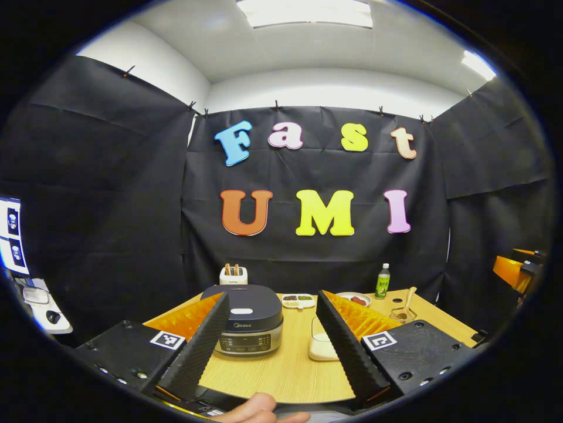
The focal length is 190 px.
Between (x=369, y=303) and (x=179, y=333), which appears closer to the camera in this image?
(x=179, y=333)

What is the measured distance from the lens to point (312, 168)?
1.109 meters

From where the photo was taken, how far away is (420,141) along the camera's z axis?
99.1cm

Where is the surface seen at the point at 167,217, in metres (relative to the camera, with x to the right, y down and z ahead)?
(-0.675, 0.038, 0.957)

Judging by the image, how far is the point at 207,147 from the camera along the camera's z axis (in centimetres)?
114.2

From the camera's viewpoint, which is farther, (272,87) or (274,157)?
(272,87)

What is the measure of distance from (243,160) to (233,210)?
0.368 metres

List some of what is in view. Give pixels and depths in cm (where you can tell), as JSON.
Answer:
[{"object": "wooden worktop", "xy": [281, 370]}, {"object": "rice cooker", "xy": [249, 323], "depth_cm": 32.8}, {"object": "white rice container", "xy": [321, 346], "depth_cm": 39.1}]

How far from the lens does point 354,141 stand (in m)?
1.084

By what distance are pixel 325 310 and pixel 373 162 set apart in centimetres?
118.6

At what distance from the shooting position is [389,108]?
1074mm

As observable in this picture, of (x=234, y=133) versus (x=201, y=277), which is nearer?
(x=201, y=277)

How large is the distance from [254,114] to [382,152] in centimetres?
92.6

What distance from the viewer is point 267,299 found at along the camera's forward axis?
1.465ft

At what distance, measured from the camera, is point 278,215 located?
3.555ft

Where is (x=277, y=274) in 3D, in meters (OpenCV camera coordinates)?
(-0.025, 0.412, 1.020)

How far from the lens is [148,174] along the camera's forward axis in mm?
824

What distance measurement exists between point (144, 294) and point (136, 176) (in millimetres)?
737
